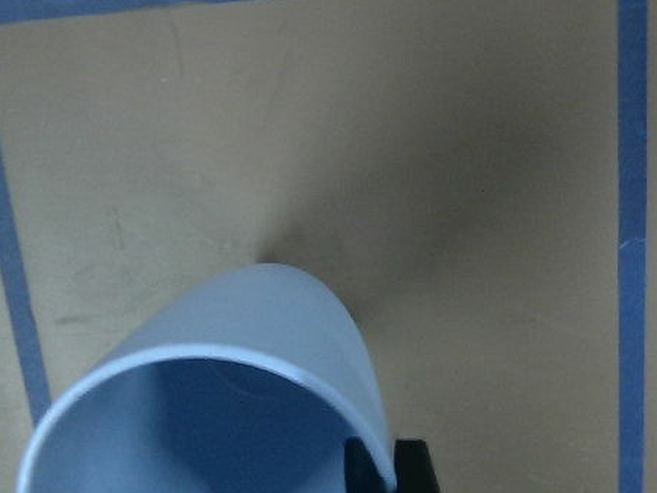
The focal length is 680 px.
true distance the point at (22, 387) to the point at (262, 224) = 122mm
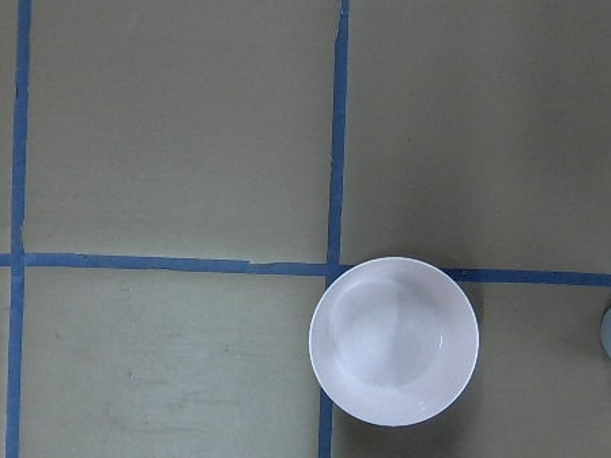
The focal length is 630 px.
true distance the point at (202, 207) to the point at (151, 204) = 38mm
